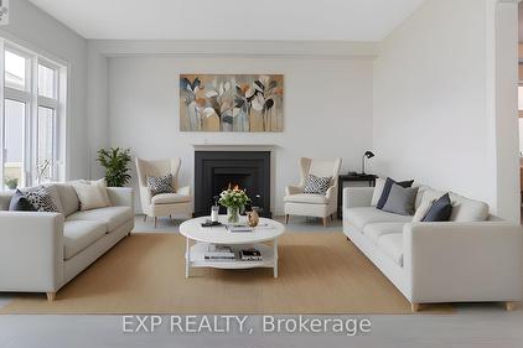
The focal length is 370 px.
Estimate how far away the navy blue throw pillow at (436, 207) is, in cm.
324.4
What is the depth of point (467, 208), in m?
3.145
